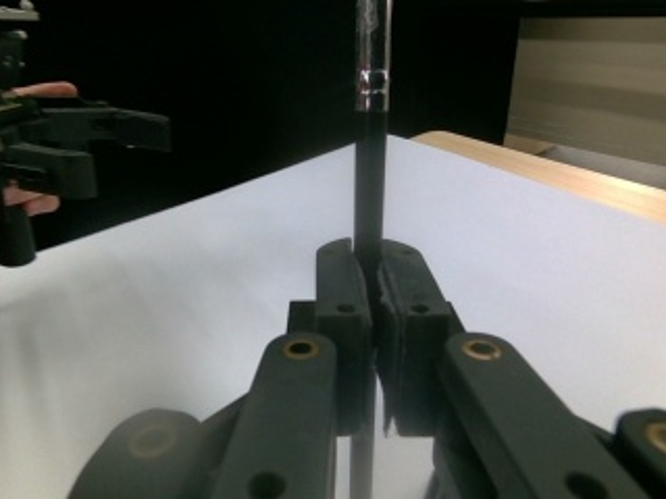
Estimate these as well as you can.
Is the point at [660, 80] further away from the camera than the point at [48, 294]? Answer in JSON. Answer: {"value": true}
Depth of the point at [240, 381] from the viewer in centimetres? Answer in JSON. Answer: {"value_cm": 28.3}
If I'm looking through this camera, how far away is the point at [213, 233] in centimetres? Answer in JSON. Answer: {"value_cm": 45.6}
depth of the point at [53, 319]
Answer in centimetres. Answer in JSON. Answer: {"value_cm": 36.6}
